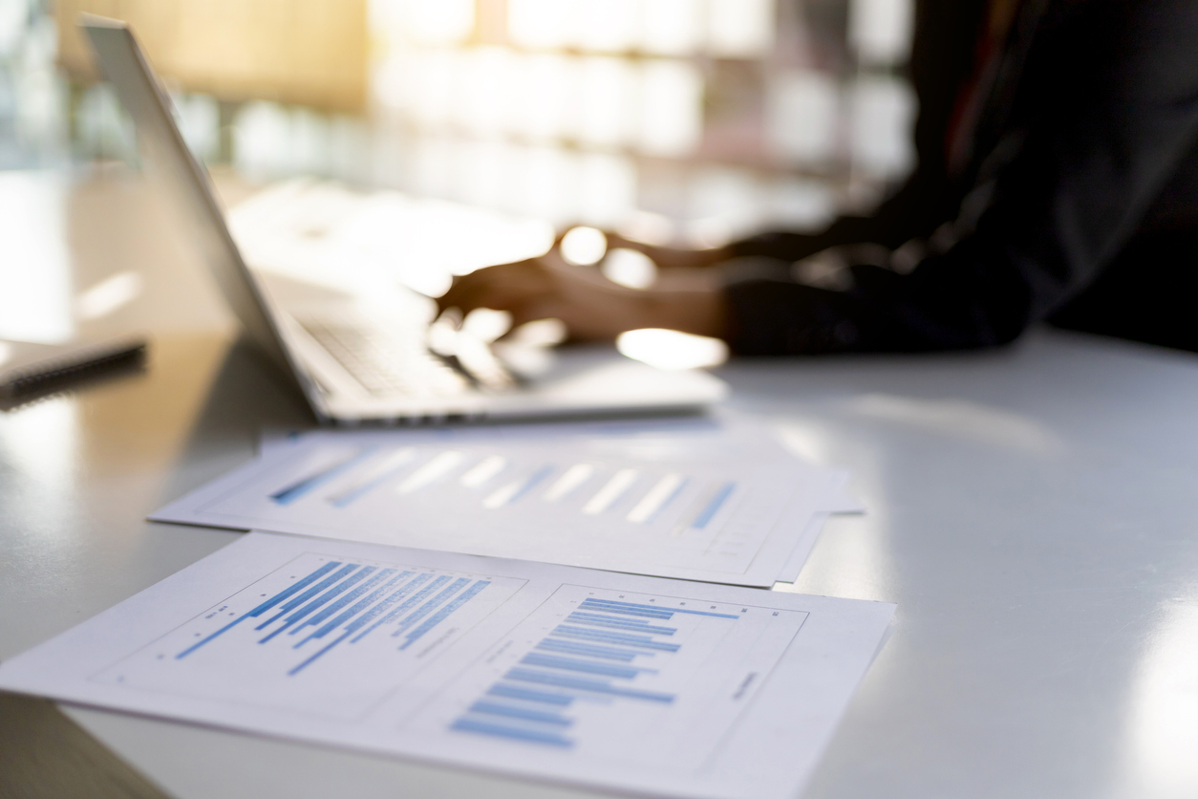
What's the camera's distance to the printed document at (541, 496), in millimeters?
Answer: Roughly 632 millimeters.
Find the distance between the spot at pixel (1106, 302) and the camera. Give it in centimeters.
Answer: Roughly 93.4 centimeters.
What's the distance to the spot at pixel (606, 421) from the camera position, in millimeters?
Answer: Roughly 739 millimeters.
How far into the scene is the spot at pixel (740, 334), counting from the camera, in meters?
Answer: Roughly 0.860 meters.
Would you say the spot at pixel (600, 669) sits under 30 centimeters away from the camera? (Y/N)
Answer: N.
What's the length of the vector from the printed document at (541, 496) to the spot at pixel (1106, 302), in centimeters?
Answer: Roughly 45.2 centimeters.
